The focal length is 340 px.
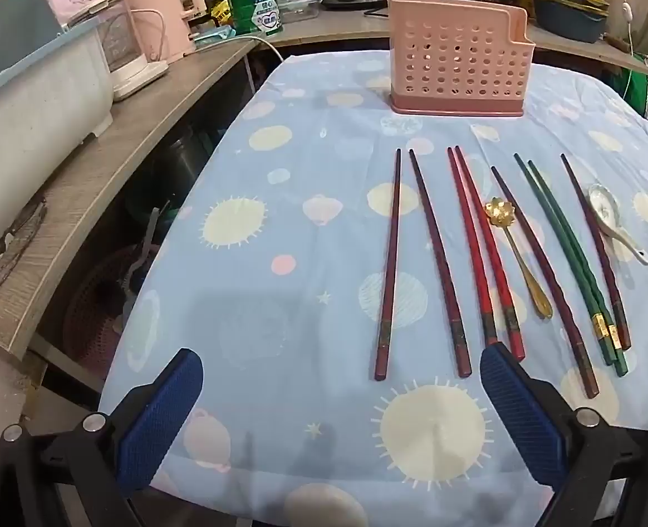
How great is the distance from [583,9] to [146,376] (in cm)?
109.6

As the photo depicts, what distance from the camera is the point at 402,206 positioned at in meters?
0.290

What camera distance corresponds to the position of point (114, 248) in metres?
0.639

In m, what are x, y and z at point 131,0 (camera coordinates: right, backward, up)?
(-0.426, -0.484, 0.556)

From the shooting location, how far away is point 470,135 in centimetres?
34.7

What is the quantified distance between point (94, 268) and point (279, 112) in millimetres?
486

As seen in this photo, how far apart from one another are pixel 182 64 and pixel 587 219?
0.755 metres

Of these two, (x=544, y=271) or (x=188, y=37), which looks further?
(x=188, y=37)

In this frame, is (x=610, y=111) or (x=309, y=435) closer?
(x=309, y=435)

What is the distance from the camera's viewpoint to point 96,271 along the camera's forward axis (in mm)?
582

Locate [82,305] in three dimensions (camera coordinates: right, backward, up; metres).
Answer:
(-0.476, -0.548, -0.088)

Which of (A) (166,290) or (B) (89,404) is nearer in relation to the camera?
(A) (166,290)

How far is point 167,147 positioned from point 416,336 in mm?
606

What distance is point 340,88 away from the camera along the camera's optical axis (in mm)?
451

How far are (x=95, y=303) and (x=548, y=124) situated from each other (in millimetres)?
832

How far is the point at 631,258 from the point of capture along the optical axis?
216 millimetres

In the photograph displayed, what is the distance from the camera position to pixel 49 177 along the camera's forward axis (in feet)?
1.202

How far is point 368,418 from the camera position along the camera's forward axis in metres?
0.188

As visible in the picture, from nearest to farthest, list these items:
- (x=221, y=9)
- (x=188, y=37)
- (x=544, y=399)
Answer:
1. (x=544, y=399)
2. (x=188, y=37)
3. (x=221, y=9)

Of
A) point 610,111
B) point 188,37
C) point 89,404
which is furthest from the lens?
point 188,37

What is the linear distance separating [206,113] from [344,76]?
0.426 meters

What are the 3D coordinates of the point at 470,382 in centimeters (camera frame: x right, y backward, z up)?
(8.9, -18.9, -7.5)

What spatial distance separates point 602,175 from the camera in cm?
28.2
